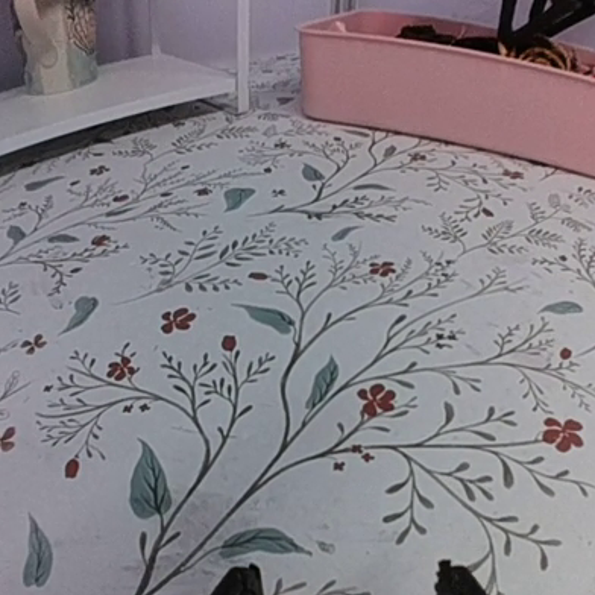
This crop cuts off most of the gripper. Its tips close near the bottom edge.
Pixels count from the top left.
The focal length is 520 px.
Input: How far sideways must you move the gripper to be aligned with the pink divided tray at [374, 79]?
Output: 2.0 centimeters right
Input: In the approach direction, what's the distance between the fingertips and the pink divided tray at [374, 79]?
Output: 37.9 centimeters
